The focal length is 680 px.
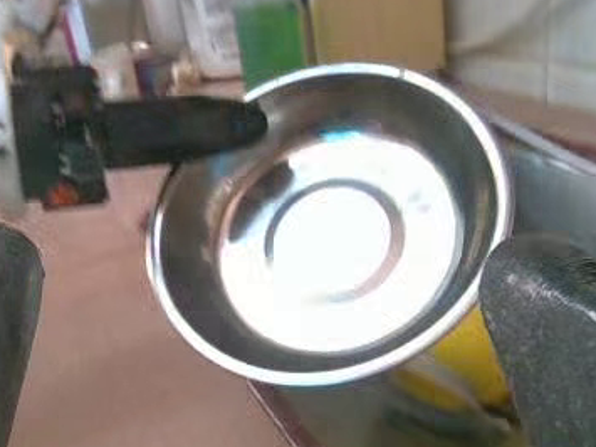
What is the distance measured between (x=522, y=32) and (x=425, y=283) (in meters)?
0.49

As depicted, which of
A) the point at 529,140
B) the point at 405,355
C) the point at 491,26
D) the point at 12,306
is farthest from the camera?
the point at 491,26

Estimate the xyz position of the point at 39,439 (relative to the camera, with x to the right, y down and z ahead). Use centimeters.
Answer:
(-12.1, 10.1, 30.3)

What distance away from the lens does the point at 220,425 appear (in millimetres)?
300

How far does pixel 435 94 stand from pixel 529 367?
184mm

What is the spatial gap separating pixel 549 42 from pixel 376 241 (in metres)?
0.46

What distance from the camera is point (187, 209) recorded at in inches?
11.00

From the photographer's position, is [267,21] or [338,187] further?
[267,21]

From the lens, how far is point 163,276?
10.08 inches

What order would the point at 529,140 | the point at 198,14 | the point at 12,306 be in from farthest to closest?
the point at 198,14 → the point at 529,140 → the point at 12,306

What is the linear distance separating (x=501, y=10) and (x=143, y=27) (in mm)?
499

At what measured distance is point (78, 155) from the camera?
257 mm

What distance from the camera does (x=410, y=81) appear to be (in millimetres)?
265

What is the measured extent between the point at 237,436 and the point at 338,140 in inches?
5.32

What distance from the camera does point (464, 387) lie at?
481 millimetres

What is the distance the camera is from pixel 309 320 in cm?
25.7

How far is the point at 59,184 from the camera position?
0.851ft

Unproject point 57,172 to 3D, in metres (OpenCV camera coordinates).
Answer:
(-0.095, -0.021, 0.257)

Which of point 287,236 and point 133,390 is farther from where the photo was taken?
point 133,390

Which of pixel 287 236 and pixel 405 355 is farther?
pixel 287 236

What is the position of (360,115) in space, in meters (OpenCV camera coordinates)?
(0.024, -0.045, 0.284)

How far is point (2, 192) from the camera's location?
0.25m
